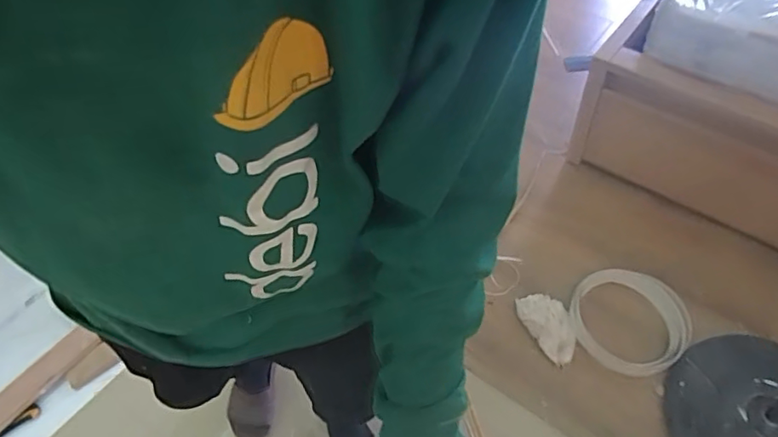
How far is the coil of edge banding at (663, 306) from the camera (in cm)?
131.6
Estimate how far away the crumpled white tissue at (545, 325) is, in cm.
133.0
